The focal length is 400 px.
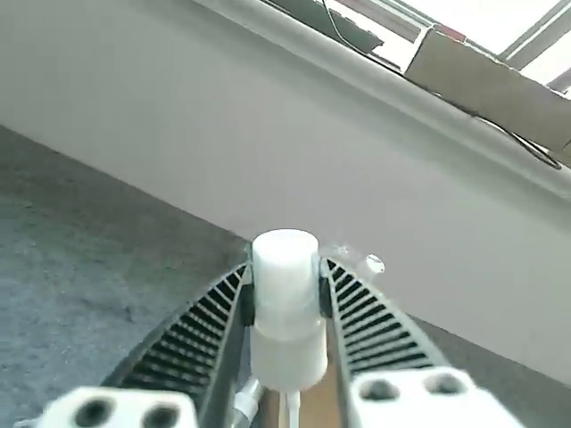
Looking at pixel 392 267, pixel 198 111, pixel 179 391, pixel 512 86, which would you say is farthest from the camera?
pixel 392 267

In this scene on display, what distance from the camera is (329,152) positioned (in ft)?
1.559

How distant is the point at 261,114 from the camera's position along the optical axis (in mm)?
464

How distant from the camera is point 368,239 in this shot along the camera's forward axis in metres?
0.523

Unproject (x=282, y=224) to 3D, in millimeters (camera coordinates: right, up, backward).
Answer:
(-4, -13, -525)

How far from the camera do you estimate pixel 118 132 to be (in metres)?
0.491

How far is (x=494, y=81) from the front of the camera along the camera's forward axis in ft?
1.307

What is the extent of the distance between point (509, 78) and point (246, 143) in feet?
0.929

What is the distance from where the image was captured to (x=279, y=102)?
455 mm

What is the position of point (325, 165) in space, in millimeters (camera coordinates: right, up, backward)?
(48, 59, -483)

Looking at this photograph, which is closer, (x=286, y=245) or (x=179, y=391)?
(x=179, y=391)

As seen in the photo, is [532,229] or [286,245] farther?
[532,229]

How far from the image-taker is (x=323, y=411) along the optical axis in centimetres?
35.5

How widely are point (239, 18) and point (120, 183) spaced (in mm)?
249

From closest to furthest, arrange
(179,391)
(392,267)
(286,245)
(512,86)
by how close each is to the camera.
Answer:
(179,391)
(286,245)
(512,86)
(392,267)

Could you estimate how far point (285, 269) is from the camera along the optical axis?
0.408 feet

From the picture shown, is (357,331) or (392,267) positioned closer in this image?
(357,331)

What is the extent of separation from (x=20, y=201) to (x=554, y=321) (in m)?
0.666

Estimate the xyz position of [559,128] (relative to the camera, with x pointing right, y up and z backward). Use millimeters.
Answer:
(279, 87, -409)

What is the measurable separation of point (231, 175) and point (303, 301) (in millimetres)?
388

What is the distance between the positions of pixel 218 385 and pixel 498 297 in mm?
549

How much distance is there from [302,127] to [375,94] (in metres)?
0.089

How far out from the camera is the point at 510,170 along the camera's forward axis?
45.7 centimetres
